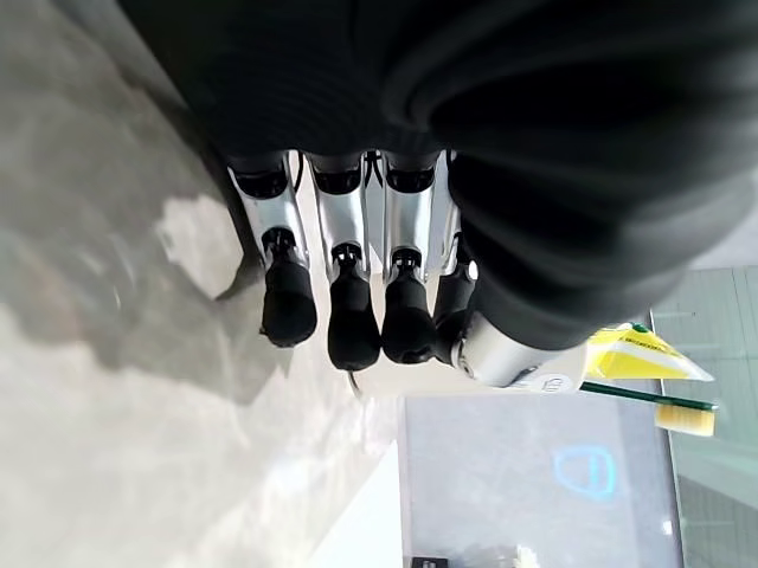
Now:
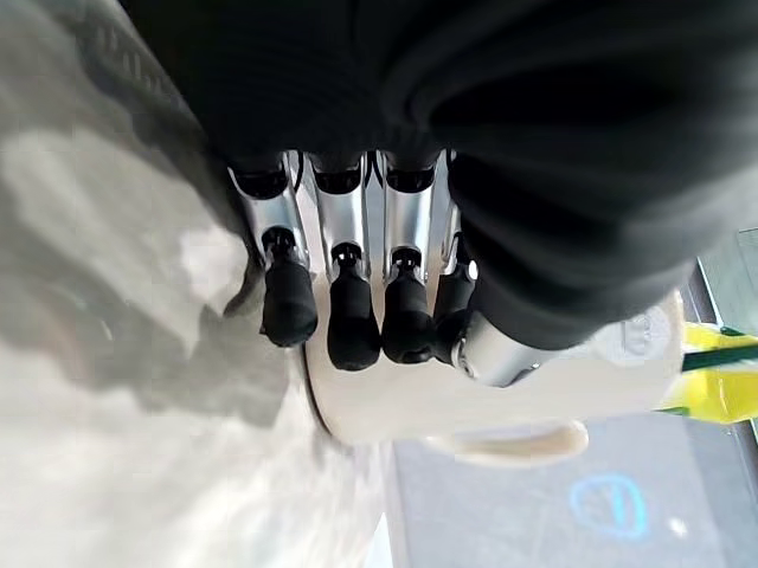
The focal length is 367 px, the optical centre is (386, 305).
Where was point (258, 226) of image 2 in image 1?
on the gripper
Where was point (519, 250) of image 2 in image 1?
on the gripper
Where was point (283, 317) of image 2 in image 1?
on the gripper
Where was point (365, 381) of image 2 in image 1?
hidden
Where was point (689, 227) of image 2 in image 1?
on the gripper
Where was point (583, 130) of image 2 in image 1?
on the gripper
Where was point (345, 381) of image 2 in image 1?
hidden
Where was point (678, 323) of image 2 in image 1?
hidden
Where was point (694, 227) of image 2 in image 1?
on the gripper
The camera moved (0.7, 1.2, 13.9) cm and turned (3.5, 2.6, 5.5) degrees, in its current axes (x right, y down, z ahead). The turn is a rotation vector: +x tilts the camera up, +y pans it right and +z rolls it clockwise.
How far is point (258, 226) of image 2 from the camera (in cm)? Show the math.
Same point in image 1: it moves with the camera, so can't triangulate
Estimated depth ~ 12.7 cm
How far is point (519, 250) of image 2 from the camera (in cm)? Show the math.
Same point in image 1: it moves with the camera, so can't triangulate
Estimated depth ~ 6.5 cm
